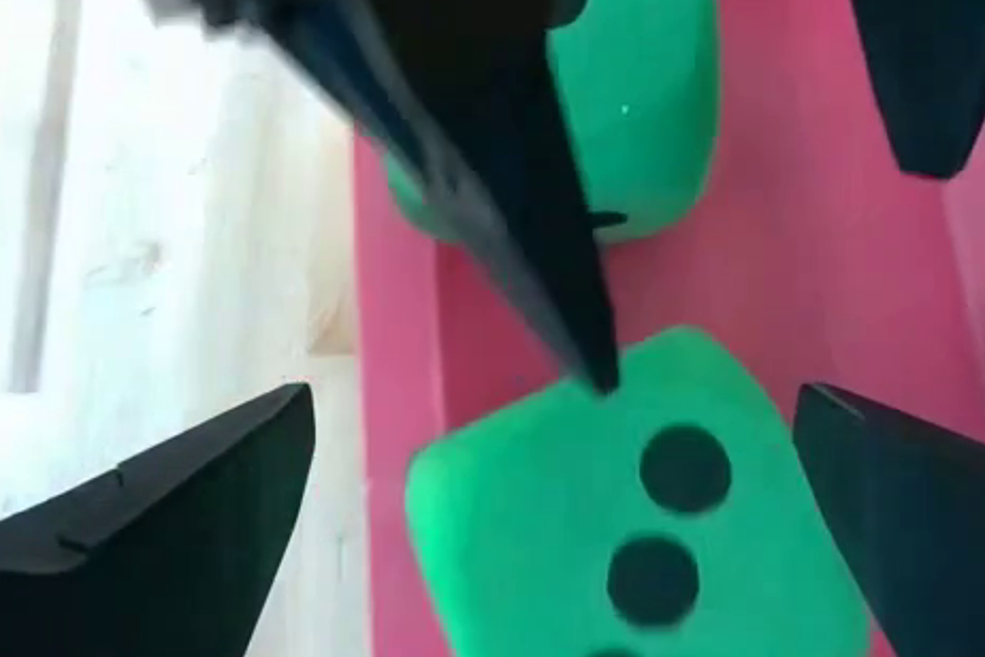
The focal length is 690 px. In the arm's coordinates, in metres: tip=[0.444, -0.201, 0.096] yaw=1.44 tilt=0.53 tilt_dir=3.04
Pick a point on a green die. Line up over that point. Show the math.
Green die: pixel (621, 536)
Going straight down, the gripper lands at: (537, 412)
Gap right in the picture ~ 0.012 m
Gap up in the picture ~ -0.023 m
Picture right, in the arm's axes = (cos(yaw), sin(yaw)) = (cos(1.44), sin(1.44)) = (0.130, 0.991)
Picture up, in the arm's axes = (-sin(yaw), cos(yaw)) = (-0.991, 0.130)
Move = gap right * picture right + gap up * picture up = 0.012 * (0.130, 0.991) + (-0.023) * (-0.991, 0.130) = (0.024, 0.009) m
Goal = tip + move = (0.444, -0.201) + (0.024, 0.009) = (0.468, -0.192) m
Distance to move = sqrt(0.024**2 + 0.009**2) = 0.026 m
Lined up to begin with (within 0.02 m)? 0.026 >= 0.02, so no
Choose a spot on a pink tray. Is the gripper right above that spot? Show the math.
Pink tray: pixel (966, 295)
Going straight down, the gripper lands at: (537, 412)
Gap right in the picture ~ 0.132 m
Gap up in the picture ~ 0.036 m
Picture right, in the arm's axes = (cos(yaw), sin(yaw)) = (cos(1.44), sin(1.44)) = (0.130, 0.991)
Picture up, in the arm's axes = (-sin(yaw), cos(yaw)) = (-0.991, 0.130)
Move = gap right * picture right + gap up * picture up = 0.132 * (0.130, 0.991) + 0.036 * (-0.991, 0.130) = (-0.019, 0.135) m
Goal = tip + move = (0.444, -0.201) + (-0.019, 0.135) = (0.425, -0.066) m
Distance to move = sqrt((-0.019)**2 + 0.135**2) = 0.136 m
Lined up (within 0.02 m)? 0.136 >= 0.02, so no
